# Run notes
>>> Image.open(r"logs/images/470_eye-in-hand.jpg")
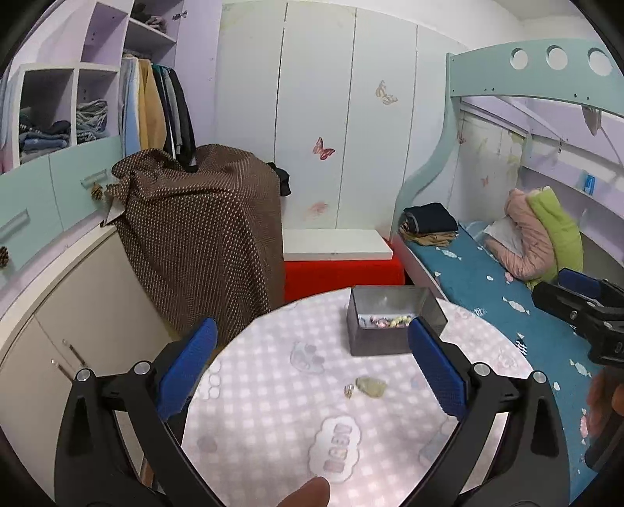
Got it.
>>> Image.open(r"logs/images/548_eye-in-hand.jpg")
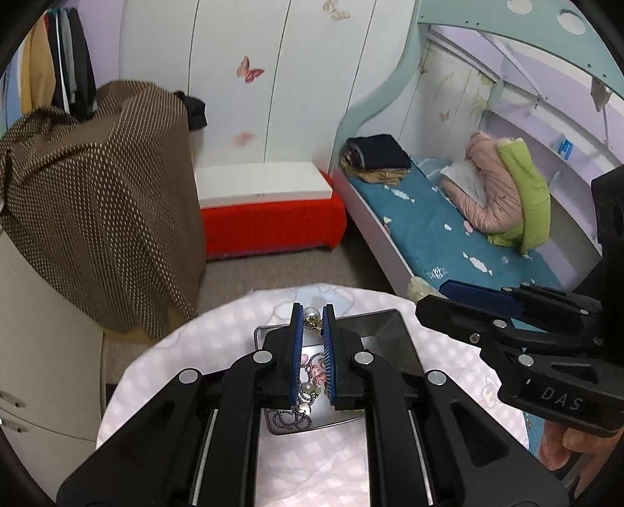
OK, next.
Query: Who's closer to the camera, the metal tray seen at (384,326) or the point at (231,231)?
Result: the metal tray seen at (384,326)
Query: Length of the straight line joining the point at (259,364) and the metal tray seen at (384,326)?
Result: ~20.2 cm
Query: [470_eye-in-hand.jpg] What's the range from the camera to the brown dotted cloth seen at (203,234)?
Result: ~64.8 cm
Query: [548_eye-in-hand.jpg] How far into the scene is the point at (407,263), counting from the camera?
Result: ~82.4 cm
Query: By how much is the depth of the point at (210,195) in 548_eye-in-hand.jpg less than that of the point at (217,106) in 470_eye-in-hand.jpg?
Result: 15.4 cm
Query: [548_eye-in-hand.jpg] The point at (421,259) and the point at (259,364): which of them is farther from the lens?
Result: the point at (421,259)
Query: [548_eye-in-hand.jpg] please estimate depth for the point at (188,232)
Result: ~74.2 cm
